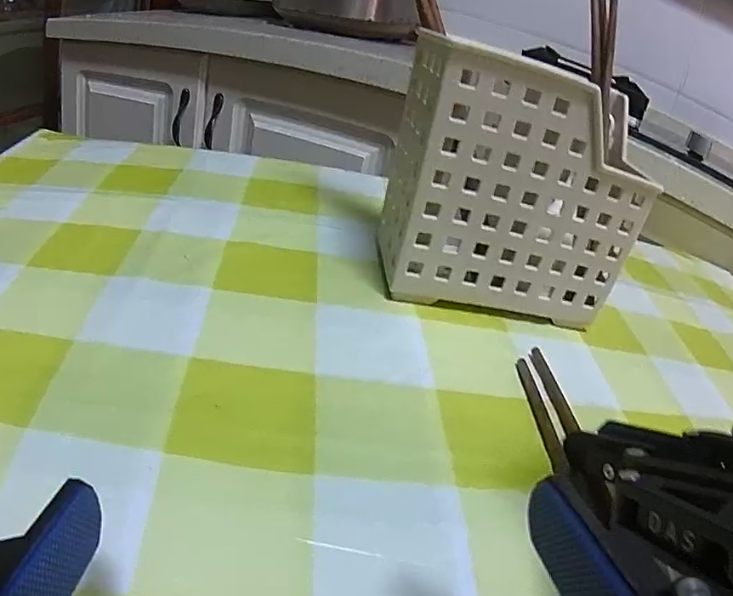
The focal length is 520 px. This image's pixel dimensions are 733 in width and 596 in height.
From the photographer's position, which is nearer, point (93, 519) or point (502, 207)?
point (93, 519)

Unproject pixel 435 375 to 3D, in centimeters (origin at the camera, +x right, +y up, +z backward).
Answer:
(3.4, -3.7, -25.4)

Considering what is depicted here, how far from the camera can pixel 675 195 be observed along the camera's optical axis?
1.754ft

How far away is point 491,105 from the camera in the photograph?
9.49 inches

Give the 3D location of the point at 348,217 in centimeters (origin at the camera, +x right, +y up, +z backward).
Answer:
(-1.3, 6.1, -39.1)

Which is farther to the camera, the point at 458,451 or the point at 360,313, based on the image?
the point at 360,313

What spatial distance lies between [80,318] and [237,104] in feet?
1.97

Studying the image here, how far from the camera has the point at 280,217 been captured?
0.37m

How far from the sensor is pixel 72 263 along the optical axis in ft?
0.87

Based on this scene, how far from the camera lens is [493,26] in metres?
1.06

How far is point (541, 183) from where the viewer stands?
0.27m

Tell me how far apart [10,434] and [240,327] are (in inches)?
4.76

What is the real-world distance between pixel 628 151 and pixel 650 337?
0.949ft

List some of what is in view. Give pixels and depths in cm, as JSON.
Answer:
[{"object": "kitchen counter", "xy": [233, 34], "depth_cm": 67.1}, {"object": "basket", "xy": [514, 204], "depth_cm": 27.2}]

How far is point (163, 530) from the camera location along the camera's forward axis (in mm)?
151

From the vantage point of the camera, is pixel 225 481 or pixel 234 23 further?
pixel 234 23

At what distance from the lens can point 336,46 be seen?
64.7 centimetres

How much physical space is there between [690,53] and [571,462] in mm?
1113
